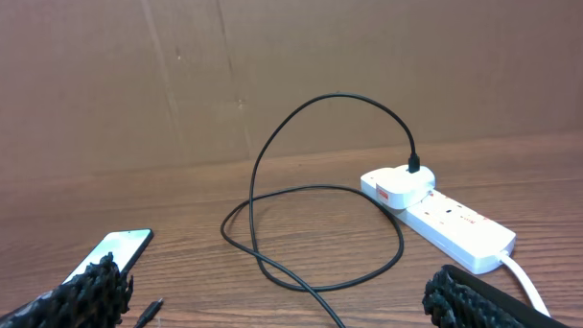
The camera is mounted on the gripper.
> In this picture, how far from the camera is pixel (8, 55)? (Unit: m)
The camera is 0.618 m from pixel (8, 55).
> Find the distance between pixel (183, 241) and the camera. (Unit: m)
0.429 m from the camera.
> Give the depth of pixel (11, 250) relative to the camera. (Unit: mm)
Around 470 mm.
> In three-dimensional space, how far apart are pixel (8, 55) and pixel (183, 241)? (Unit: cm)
approx 57.2 cm
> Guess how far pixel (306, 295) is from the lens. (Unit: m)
The camera is 0.316 m from pixel (306, 295).
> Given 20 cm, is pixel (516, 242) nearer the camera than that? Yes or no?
No
